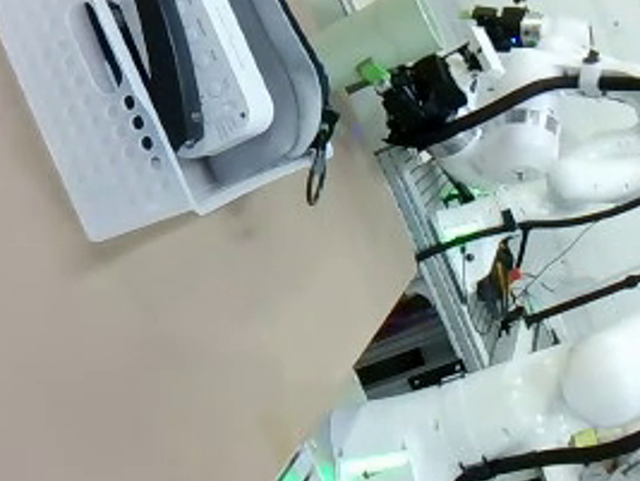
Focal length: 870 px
1. I'd like to know which is nearer the camera: the point at <499, 300> or the point at <15, 412>.
Closer: the point at <15, 412>
2. I'd like to know which is nearer the camera: the basket at <61, 20> or the point at <180, 309>.
Closer: the basket at <61, 20>
3. I'd like to know which is nearer the camera: the point at <37, 204> or the point at <228, 369>.
Closer: the point at <37, 204>
4. I'd like to know which is nearer the camera: the point at <329, 123> or the point at <363, 436>.
Closer: the point at <329, 123>
